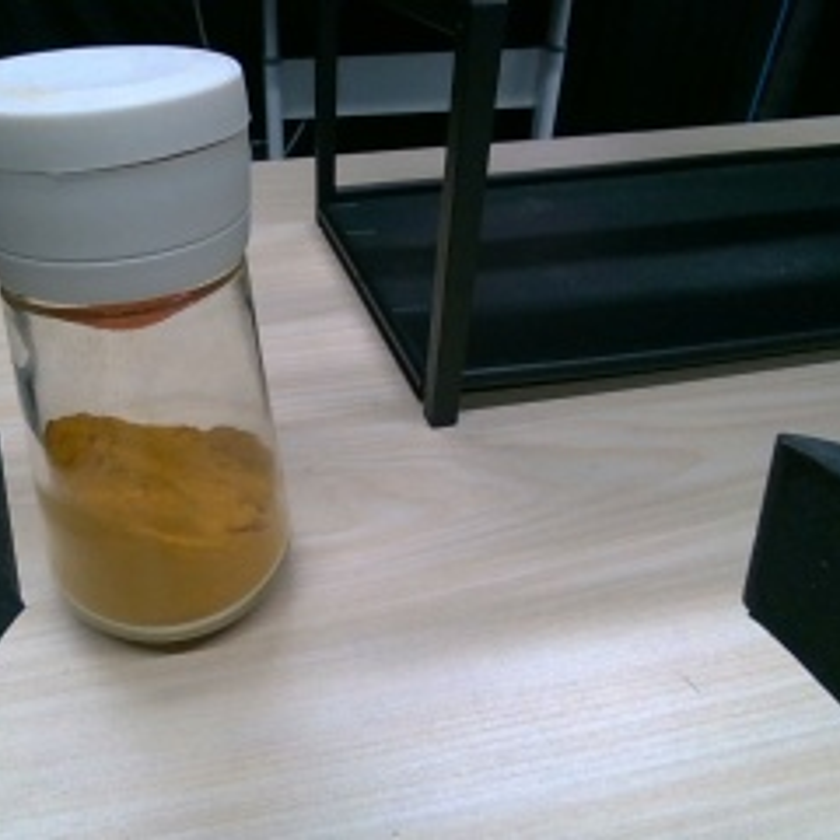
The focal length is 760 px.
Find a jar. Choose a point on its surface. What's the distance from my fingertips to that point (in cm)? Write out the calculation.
Where the fingertips would meet: pixel (376, 471), depth ≈ 11.4 cm
Jar: pixel (96, 131), depth ≈ 13.4 cm
Forward = object depth − fingertip depth = 13.4 − 11.4 = 2.0 cm
Right of the fingertips ≈ -4.8 cm
Down from the fingertips ≈ -5.9 cm
Total distance = √(forward² + right² + down²) = √(2.0² + (-4.8)² + (-5.9)²) = 7.9 cm
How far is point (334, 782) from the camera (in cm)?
18.1
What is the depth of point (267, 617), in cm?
22.0
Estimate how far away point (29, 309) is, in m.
0.161
